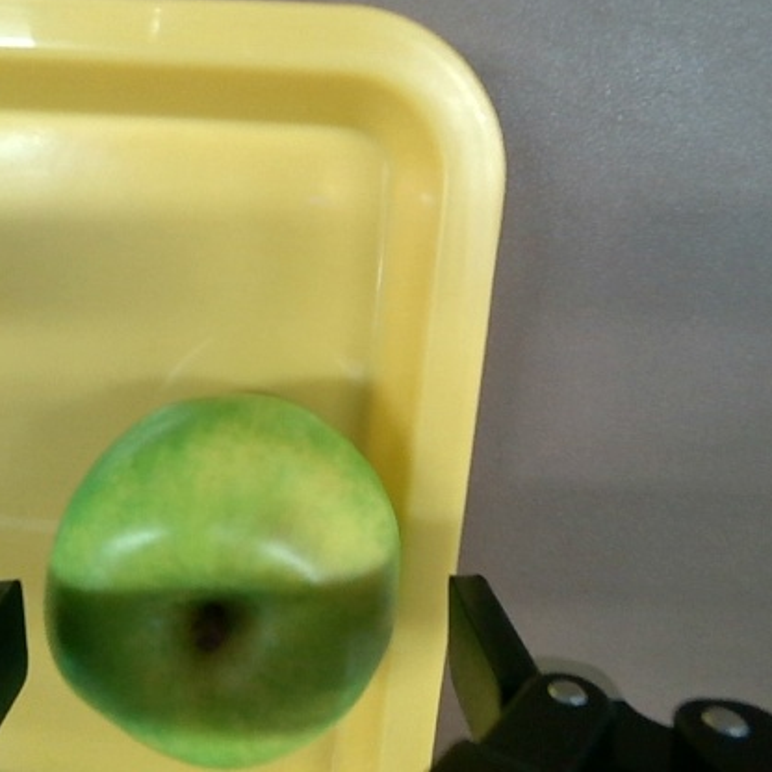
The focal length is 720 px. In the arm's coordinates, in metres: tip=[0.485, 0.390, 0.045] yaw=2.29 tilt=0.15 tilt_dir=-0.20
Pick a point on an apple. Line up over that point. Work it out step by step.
Apple: pixel (219, 587)
Spot straight below the gripper: (237, 590)
Offset right in the image ≈ 0.002 m
Offset up in the image ≈ 0.016 m
Image right, in the arm's axes = (cos(yaw), sin(yaw)) = (cos(2.29), sin(2.29)) = (-0.659, 0.752)
Image up, in the arm's axes = (-sin(yaw), cos(yaw)) = (-0.752, -0.659)
Move = offset right × image right + offset up × image up = 0.002 × (-0.659, 0.752) + 0.016 × (-0.752, -0.659) = (-0.013, -0.009) m
New position = tip + move = (0.485, 0.390) + (-0.013, -0.009) = (0.472, 0.381) m
Length of the move = √((-0.013)² + (-0.009)²) = 0.016 m
Lined up before moving (within 0.02 m)? 0.016 < 0.02, so yes
